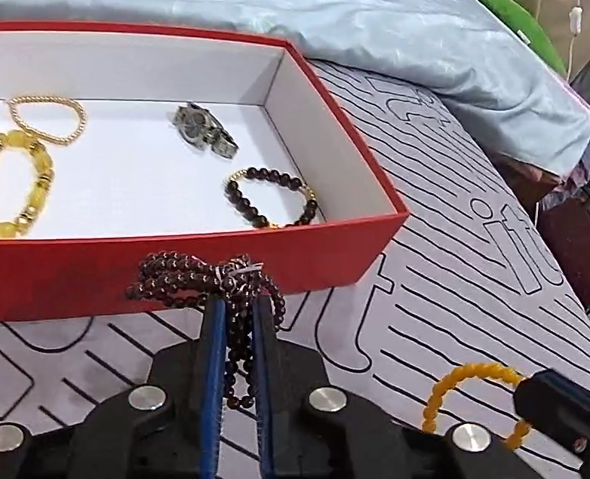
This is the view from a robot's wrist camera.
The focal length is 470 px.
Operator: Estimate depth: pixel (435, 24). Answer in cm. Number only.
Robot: 66.5
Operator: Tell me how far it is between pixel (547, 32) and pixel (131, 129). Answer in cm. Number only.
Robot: 136.4
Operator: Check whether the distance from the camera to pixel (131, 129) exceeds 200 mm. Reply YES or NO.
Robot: YES.
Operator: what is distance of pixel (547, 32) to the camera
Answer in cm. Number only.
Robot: 117.3
